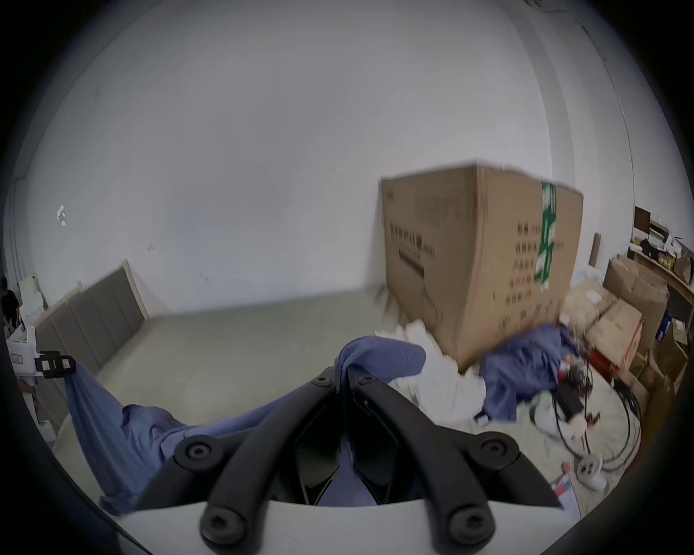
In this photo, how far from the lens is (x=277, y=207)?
83.8cm

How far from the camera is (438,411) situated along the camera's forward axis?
0.36 meters

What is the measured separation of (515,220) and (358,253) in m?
0.71

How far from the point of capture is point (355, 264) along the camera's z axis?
980 millimetres

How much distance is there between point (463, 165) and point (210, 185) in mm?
978

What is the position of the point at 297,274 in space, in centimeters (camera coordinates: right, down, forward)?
(-23.7, -1.7, 96.0)

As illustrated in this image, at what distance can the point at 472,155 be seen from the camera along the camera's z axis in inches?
32.30

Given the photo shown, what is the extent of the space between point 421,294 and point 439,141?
0.76m

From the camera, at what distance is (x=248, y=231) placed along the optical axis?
857mm

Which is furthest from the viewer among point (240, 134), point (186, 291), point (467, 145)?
point (186, 291)

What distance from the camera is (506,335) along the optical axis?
0.44 meters

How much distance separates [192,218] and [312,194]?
0.60 m

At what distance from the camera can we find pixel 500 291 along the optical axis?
37.9cm

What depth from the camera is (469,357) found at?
1.462ft

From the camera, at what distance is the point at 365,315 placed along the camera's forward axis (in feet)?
2.59

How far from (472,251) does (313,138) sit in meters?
0.78

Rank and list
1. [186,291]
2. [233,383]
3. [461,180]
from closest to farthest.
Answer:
[461,180], [233,383], [186,291]

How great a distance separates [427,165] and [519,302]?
74.2 centimetres

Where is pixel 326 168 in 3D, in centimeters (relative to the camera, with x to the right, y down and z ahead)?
(-8.6, -47.2, 80.0)

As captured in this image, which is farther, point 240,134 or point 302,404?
point 240,134

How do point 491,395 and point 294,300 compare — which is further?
point 294,300

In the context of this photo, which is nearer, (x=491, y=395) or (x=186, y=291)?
(x=491, y=395)

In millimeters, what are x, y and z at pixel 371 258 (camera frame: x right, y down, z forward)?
(115, -95, 979)
